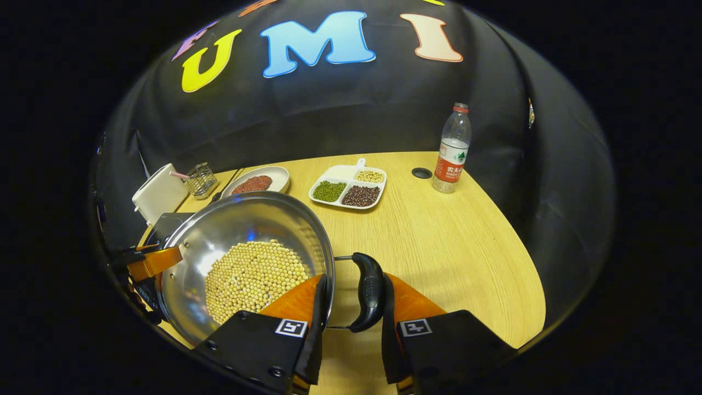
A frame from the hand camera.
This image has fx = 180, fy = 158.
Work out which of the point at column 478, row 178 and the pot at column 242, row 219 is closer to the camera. The pot at column 242, row 219
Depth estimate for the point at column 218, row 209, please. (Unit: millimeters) 215mm
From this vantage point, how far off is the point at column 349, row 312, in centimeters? 18.2cm
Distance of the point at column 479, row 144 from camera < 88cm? Yes
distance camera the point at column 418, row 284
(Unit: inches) 8.2in
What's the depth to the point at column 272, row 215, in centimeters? 22.2cm
